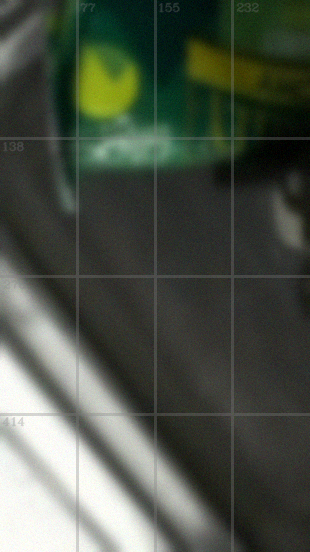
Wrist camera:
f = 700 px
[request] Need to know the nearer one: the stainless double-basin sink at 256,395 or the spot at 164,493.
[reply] The spot at 164,493.
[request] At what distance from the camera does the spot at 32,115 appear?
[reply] Roughly 25.9 cm from the viewpoint.
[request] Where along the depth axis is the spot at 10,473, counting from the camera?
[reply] Approximately 26.9 cm.
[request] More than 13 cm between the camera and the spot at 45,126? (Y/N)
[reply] Y.
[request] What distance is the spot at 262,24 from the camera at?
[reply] That's 13.9 cm.
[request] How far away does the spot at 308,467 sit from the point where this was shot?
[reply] Close to 47.1 cm.
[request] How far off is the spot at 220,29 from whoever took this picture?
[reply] 13.7 cm from the camera.
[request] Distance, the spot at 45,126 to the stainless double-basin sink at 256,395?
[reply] Roughly 25.4 cm in a straight line.
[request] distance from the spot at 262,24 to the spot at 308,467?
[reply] Around 38.5 cm.
